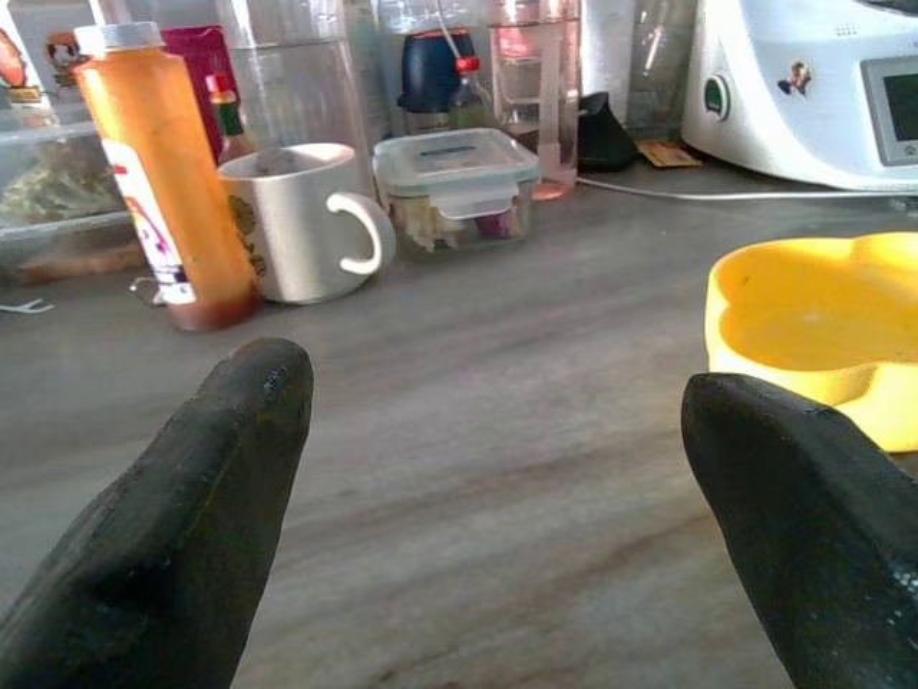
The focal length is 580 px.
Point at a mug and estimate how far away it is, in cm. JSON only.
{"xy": [313, 230], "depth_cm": 33.9}
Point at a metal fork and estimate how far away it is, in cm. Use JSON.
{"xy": [33, 307], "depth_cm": 40.3}
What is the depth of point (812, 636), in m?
0.068
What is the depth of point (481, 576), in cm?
18.1
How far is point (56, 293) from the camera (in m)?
0.422
